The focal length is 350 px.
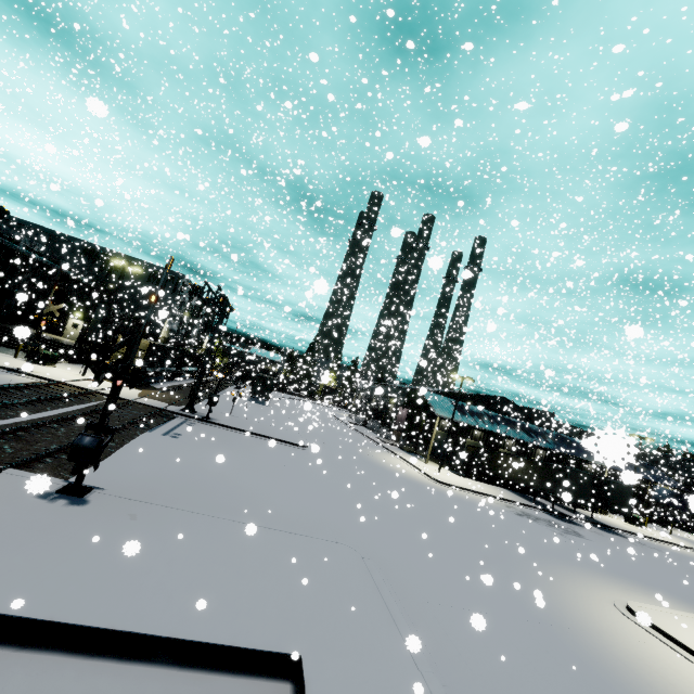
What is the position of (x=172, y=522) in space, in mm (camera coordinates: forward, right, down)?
(9867, -4949, 4980)

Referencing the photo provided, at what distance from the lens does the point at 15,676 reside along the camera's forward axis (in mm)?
5148

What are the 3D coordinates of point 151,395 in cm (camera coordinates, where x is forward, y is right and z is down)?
(2838, -1601, 395)

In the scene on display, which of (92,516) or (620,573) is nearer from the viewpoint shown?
(92,516)

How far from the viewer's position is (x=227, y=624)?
6.72 m

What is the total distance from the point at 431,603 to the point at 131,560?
8.20 m

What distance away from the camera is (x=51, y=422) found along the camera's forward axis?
15.2 m

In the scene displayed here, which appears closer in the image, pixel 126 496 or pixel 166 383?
pixel 126 496

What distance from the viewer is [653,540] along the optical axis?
33625 millimetres

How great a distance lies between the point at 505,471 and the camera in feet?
122

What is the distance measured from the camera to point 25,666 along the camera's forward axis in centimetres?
532

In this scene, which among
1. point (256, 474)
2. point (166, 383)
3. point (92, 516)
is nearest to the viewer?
point (92, 516)

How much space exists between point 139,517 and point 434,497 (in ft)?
64.4

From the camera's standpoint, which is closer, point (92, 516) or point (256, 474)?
point (92, 516)

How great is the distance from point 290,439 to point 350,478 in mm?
7415

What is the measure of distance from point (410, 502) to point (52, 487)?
17.2 metres

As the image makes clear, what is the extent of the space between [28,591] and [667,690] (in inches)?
613

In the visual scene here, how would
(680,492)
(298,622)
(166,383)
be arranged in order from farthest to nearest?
(680,492), (166,383), (298,622)

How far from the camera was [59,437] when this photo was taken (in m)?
14.0

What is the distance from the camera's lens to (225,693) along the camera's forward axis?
5840mm

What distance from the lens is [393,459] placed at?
3556 cm

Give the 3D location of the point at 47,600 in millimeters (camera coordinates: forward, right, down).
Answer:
(6039, -5218, 4407)

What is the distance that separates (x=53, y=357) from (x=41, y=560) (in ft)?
90.8
